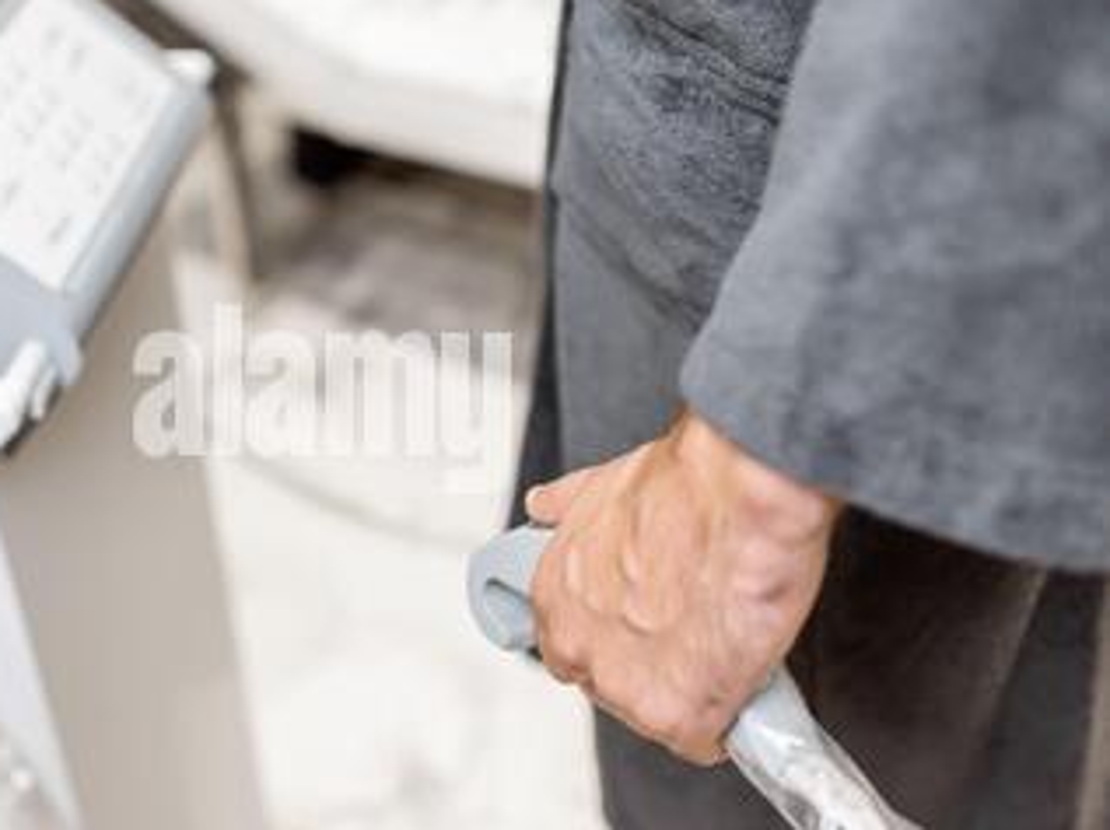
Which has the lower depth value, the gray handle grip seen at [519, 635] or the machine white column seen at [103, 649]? The gray handle grip
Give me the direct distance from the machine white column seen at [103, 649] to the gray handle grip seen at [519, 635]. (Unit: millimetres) ~349 millimetres
